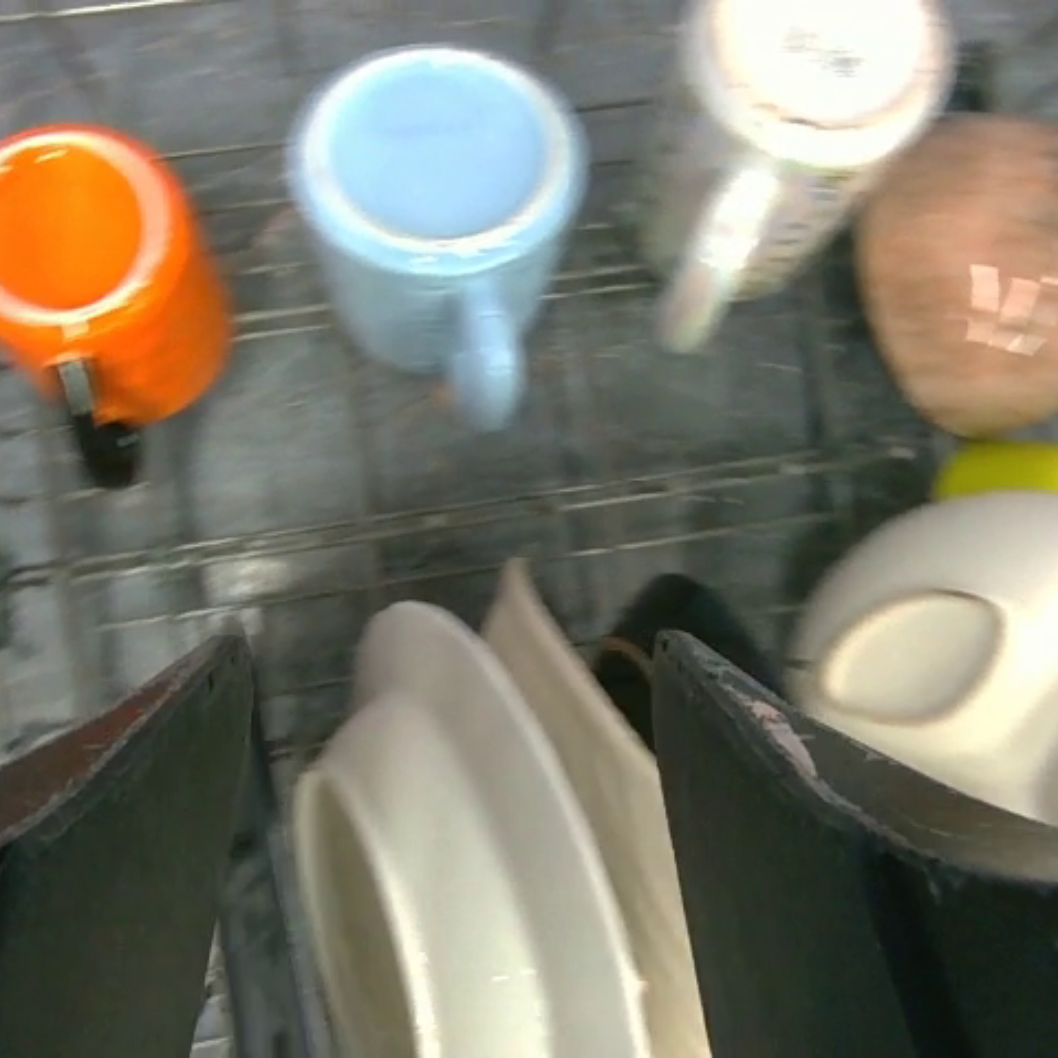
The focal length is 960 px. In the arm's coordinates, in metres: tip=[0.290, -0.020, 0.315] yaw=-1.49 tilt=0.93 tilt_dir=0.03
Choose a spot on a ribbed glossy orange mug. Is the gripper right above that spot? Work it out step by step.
Ribbed glossy orange mug: at (78, 274)
Going straight down, the gripper lands at: (420, 611)
Gap right in the picture ≈ -0.118 m
Gap up in the picture ≈ 0.117 m
Picture right, in the arm's axes = (cos(yaw), sin(yaw)) = (cos(-1.49), sin(-1.49)) = (0.081, -0.997)
Picture up, in the arm's axes = (-sin(yaw), cos(yaw)) = (0.997, 0.081)
Move = gap right · picture right + gap up · picture up = -0.118 · (0.081, -0.997) + 0.117 · (0.997, 0.081) = (0.107, 0.127) m
New position = tip + move = (0.290, -0.020) + (0.107, 0.127) = (0.397, 0.107) m
Distance to move = √(0.107² + 0.127²) = 0.166 m
Lined up (within 0.02 m)? 0.166 ≥ 0.02, so no
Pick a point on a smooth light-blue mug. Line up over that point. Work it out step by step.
Smooth light-blue mug: at (435, 159)
Going straight down, the gripper lands at: (420, 611)
Gap right in the picture ≈ 0.007 m
Gap up in the picture ≈ 0.157 m
Picture right, in the arm's axes = (cos(yaw), sin(yaw)) = (cos(-1.49), sin(-1.49)) = (0.081, -0.997)
Picture up, in the arm's axes = (-sin(yaw), cos(yaw)) = (0.997, 0.081)
Move = gap right · picture right + gap up · picture up = 0.007 · (0.081, -0.997) + 0.157 · (0.997, 0.081) = (0.157, 0.006) m
New position = tip + move = (0.290, -0.020) + (0.157, 0.006) = (0.447, -0.014) m
Distance to move = √(0.157² + 0.006²) = 0.157 m
Lined up before the move (within 0.02 m)? 0.157 ≥ 0.02, so no
